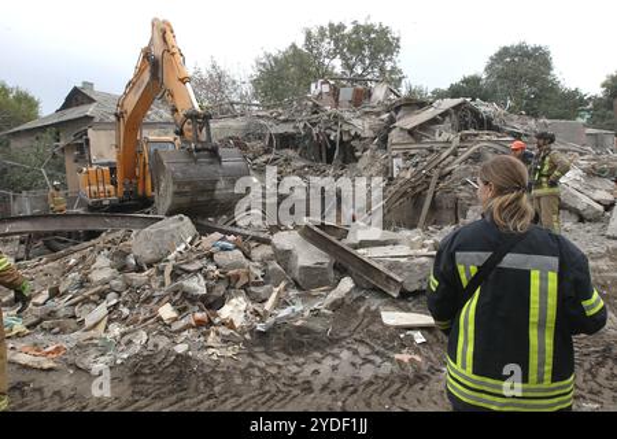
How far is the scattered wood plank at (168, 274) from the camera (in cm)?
571.5
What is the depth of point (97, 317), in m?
5.250
